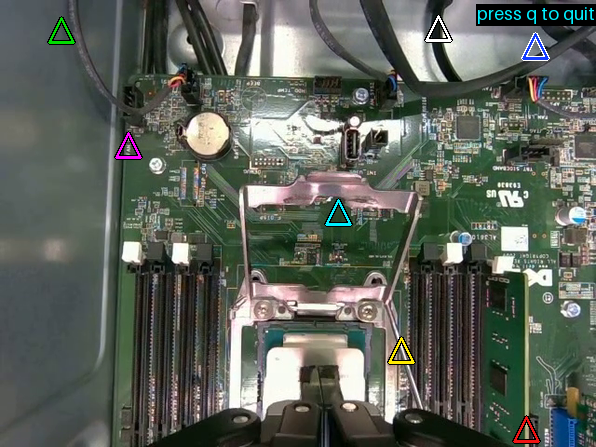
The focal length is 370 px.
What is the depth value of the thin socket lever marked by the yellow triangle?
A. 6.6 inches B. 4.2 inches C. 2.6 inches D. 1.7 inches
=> A
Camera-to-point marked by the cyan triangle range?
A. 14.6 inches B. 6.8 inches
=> B
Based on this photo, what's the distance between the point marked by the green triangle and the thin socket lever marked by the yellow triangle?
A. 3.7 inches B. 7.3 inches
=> B
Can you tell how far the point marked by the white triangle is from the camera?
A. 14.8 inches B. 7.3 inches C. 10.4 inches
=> B
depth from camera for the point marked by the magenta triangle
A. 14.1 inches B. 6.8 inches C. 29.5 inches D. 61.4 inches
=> B
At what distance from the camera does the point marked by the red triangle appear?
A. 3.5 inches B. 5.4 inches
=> B
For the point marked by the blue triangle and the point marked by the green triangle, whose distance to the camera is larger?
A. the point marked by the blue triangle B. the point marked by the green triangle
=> A
